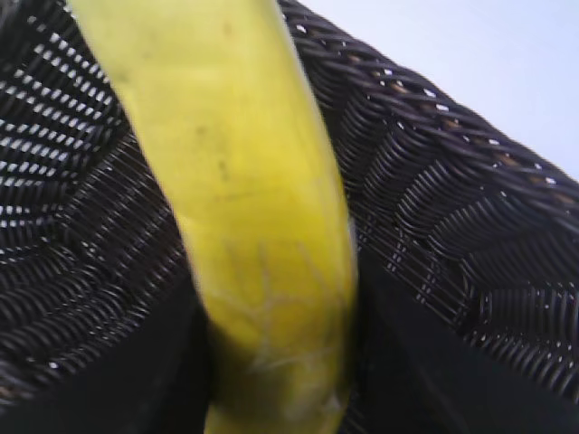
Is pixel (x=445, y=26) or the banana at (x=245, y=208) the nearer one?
The banana at (x=245, y=208)

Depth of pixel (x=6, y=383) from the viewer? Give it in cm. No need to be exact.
17 centimetres

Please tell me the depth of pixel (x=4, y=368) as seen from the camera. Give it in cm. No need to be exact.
17 centimetres

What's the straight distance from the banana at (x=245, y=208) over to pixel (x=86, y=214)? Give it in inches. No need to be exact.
9 inches

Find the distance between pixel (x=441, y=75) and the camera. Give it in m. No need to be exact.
0.24 metres

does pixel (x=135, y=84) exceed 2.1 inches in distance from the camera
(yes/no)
Yes

